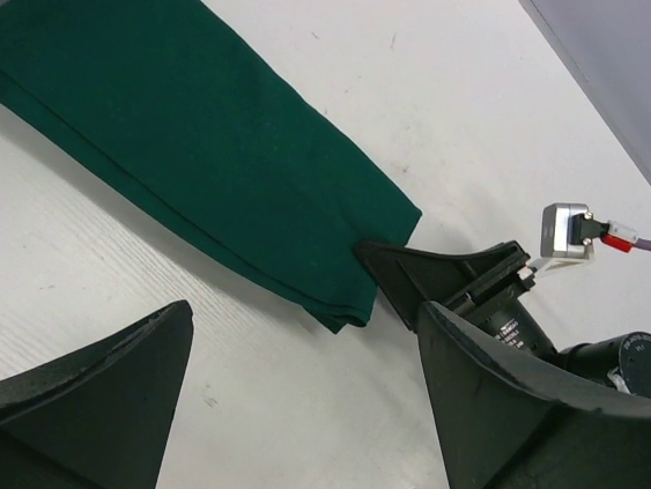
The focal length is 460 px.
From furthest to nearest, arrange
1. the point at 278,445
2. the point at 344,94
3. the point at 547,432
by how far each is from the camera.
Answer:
the point at 344,94 > the point at 278,445 > the point at 547,432

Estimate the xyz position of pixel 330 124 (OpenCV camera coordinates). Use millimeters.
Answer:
(4, -104, 396)

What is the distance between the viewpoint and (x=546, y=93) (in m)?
0.55

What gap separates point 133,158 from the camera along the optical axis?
326 millimetres

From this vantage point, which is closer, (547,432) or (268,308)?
(547,432)

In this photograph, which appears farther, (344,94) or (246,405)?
(344,94)

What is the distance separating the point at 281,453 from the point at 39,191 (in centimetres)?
26.8

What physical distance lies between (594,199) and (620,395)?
0.57 meters

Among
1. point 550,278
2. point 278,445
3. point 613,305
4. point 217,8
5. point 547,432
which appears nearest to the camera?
point 547,432

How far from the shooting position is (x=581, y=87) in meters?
0.58

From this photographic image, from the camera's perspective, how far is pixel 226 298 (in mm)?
359

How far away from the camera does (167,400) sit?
12.3 centimetres

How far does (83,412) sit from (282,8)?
41.3 cm

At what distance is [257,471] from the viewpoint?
13.84 inches

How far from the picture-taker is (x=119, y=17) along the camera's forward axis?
33.0cm

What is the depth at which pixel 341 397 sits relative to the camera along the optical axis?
389 mm

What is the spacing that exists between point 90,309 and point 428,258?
0.25 m

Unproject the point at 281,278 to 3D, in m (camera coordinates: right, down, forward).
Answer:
(-0.033, 0.025, 0.343)

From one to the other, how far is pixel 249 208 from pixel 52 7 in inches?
7.55

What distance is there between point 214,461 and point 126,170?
0.23 m

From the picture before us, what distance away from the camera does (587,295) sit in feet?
1.75

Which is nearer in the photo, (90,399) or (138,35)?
(90,399)

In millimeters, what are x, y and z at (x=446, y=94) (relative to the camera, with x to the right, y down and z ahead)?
(127, -158, 482)
